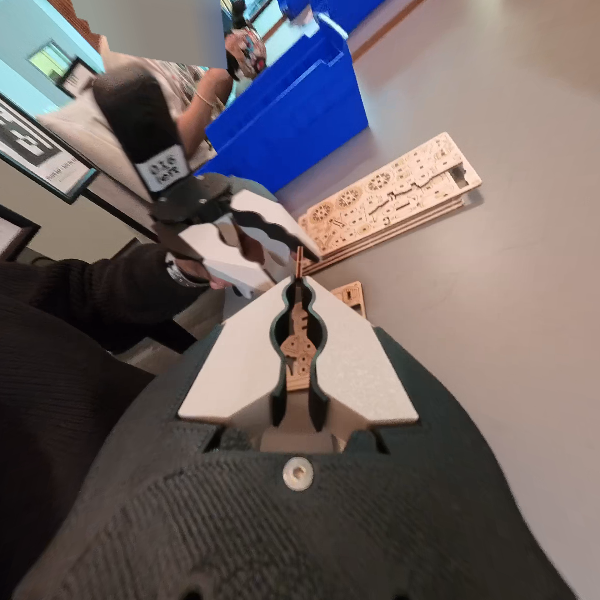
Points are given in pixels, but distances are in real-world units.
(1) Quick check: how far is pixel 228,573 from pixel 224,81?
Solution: 1084 mm
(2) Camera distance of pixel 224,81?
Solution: 799 mm
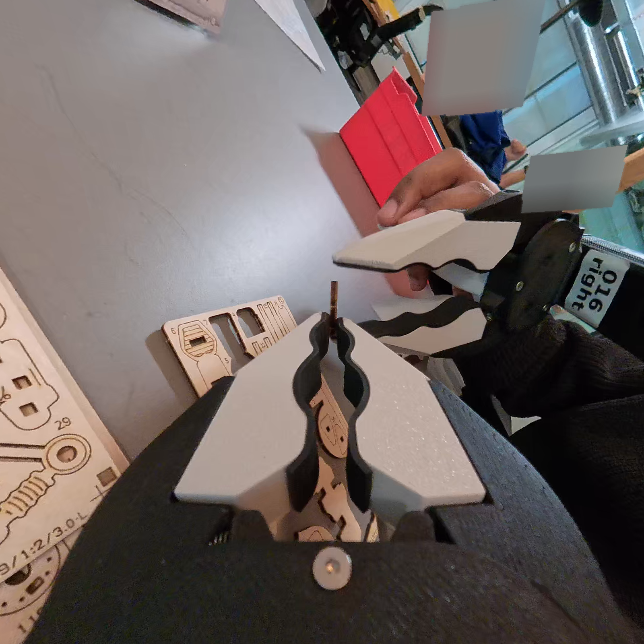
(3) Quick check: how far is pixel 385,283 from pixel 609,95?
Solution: 6595 mm
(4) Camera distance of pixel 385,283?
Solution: 402 mm
